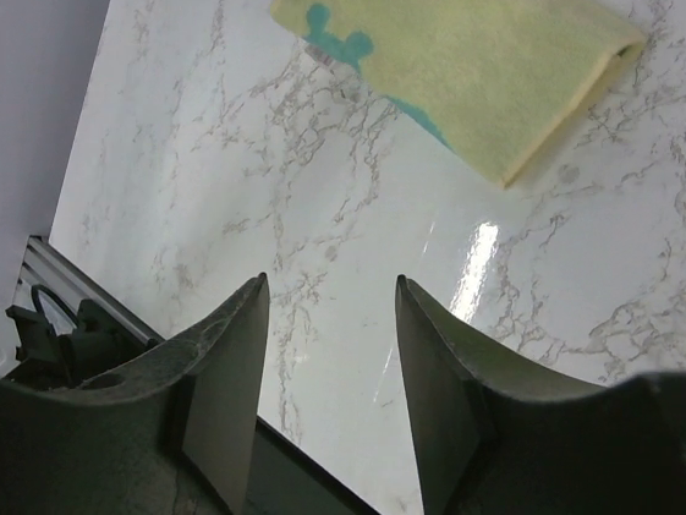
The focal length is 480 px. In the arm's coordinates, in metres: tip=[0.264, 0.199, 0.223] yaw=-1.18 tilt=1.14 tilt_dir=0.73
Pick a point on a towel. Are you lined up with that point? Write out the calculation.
Towel: at (456, 26)
Where the gripper would land if lowered straight down: (516, 294)
Gap right in the picture: about -0.019 m
Gap up in the picture: about 0.186 m
Picture right, in the arm's axes = (cos(yaw), sin(yaw)) = (cos(-1.18), sin(-1.18)) = (0.381, -0.925)
Picture up, in the arm's axes = (-sin(yaw), cos(yaw)) = (0.925, 0.381)
Move = gap right * picture right + gap up * picture up = -0.019 * (0.381, -0.925) + 0.186 * (0.925, 0.381) = (0.165, 0.088) m
Goal = tip + move = (0.264, 0.199) + (0.165, 0.088) = (0.429, 0.287) m
Distance to move = sqrt(0.165^2 + 0.088^2) = 0.187 m
Lined up (within 0.02 m)? 0.187 >= 0.02, so no
